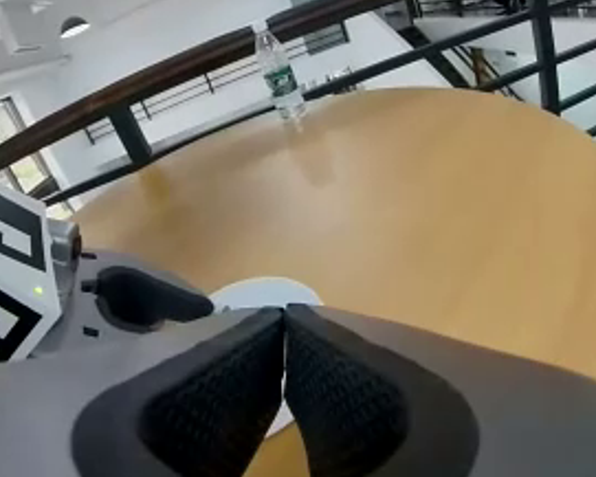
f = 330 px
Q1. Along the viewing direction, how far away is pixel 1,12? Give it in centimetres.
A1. 236cm from the camera.

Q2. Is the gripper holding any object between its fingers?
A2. No, the gripper's fingers are closed together and no held object is visible between them.

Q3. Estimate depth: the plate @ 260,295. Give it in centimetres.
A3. It's roughly 32cm from the lens.

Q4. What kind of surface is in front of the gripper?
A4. A light-brown tabletop with a curved edge

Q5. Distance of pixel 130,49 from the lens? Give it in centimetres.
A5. Roughly 490cm from the viewpoint.

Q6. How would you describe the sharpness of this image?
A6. The image is somewhat soft and lacks fine detail.

